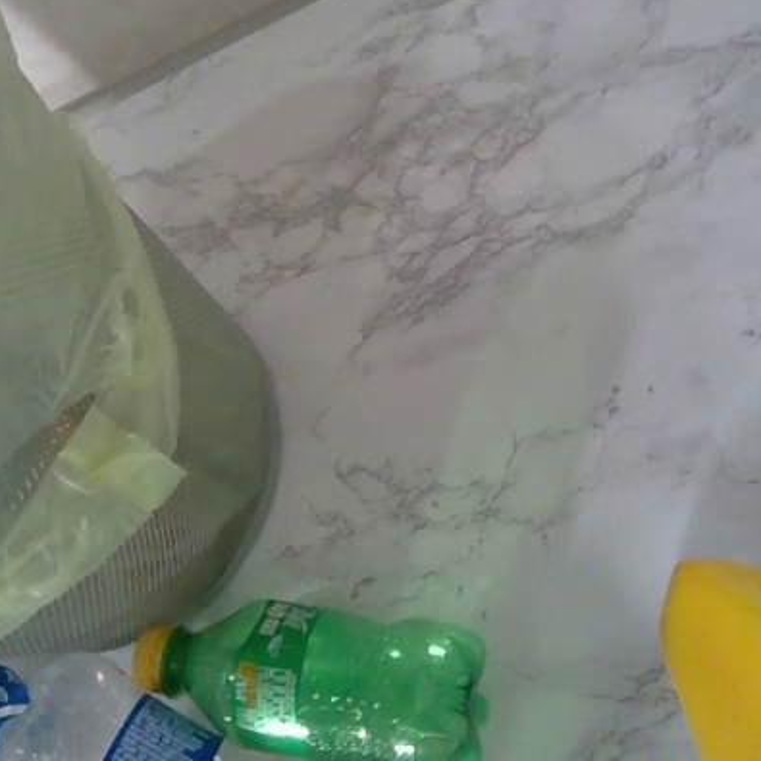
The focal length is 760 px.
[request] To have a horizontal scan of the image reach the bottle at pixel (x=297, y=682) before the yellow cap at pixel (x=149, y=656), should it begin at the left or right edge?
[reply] right
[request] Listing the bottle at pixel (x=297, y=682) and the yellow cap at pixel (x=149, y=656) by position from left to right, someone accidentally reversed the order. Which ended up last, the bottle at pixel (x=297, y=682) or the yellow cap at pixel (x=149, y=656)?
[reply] the yellow cap
